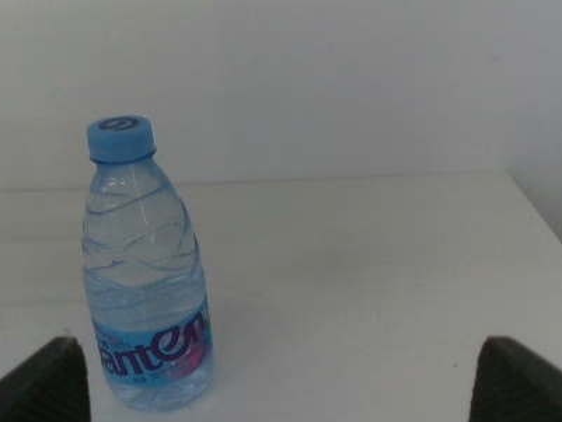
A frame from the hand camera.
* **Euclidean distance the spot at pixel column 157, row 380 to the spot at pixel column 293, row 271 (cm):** 18
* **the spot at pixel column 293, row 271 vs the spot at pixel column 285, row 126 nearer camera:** spot at pixel column 293, row 271
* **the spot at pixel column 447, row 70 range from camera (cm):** 60
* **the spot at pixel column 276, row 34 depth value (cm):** 59
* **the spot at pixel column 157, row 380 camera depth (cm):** 35
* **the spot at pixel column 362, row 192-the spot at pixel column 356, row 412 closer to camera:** spot at pixel column 356, row 412
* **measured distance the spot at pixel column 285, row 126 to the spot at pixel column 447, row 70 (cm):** 16
